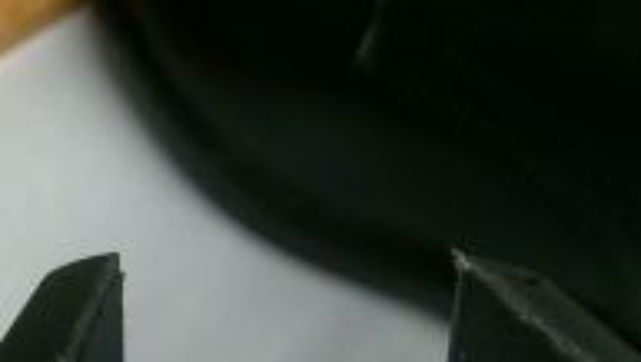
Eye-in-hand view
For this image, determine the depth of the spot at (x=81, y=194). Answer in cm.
19.5 cm
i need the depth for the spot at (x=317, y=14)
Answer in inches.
7.1 in
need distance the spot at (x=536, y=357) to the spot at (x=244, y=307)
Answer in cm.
11.0 cm
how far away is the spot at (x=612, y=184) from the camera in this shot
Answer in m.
0.143 m
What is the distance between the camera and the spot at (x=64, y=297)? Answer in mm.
83 mm
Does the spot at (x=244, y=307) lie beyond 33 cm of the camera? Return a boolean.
False
